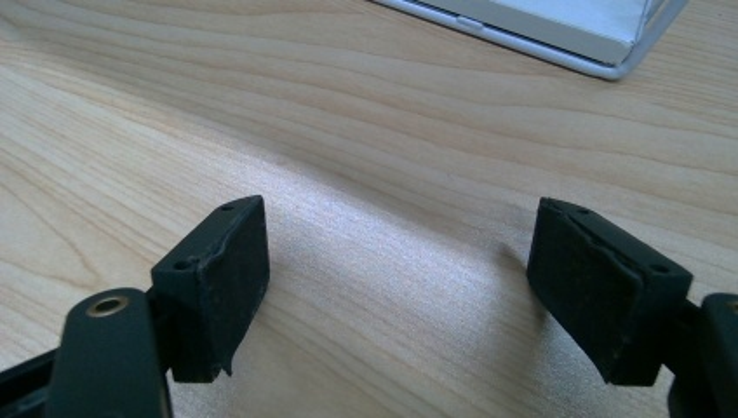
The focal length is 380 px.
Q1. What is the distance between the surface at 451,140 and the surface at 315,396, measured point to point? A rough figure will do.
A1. roughly 0.09m

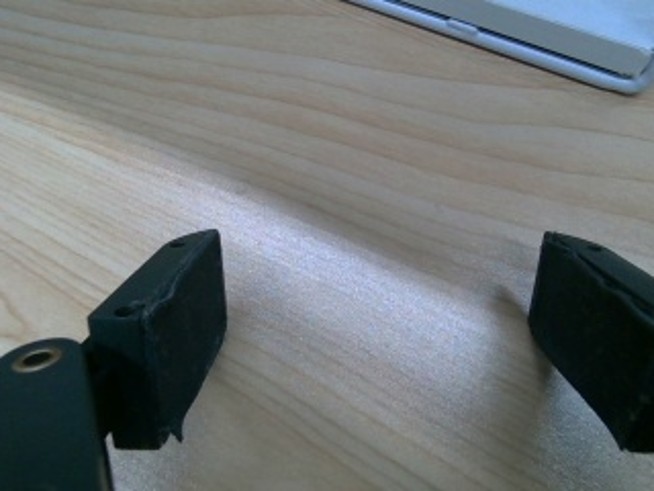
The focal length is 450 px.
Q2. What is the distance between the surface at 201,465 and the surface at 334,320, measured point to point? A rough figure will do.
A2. roughly 0.04m

